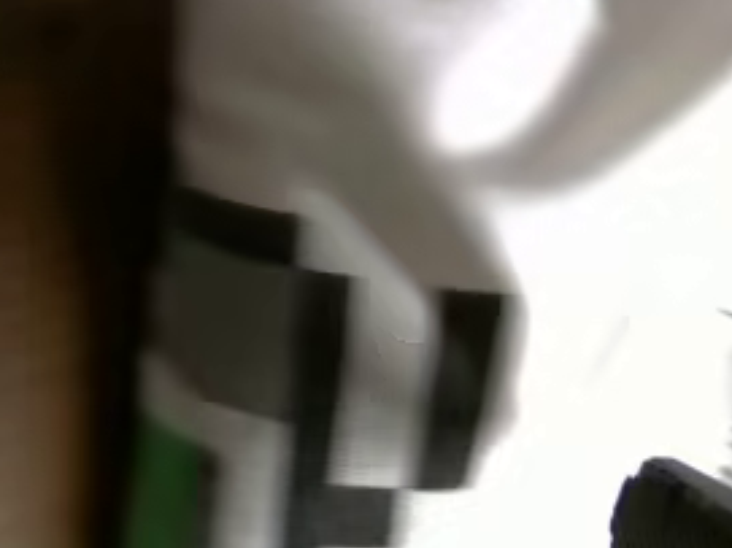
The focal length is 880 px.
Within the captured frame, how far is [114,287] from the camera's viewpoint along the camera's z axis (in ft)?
0.414

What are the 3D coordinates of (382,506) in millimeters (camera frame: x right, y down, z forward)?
(1, 31, 123)

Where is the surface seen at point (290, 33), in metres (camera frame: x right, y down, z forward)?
(-0.010, -0.032, 0.117)

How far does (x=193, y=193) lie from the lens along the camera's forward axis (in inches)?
4.46

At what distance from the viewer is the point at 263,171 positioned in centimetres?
11.4

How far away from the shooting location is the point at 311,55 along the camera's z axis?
0.384ft

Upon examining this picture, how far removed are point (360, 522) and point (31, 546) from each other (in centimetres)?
4.7

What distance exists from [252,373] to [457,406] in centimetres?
2.9

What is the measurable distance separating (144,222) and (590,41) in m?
0.085

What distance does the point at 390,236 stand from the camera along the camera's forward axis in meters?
0.118

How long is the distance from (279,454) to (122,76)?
0.185 feet

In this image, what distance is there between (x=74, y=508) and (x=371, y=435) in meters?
0.047

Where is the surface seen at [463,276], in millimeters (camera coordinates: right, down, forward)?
(12, 0, 123)

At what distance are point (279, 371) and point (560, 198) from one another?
0.062 meters

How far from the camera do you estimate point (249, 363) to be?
11.2cm

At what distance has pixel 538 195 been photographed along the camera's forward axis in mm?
148

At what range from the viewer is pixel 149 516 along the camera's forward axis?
12.0 centimetres

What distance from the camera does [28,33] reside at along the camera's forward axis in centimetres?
10.6
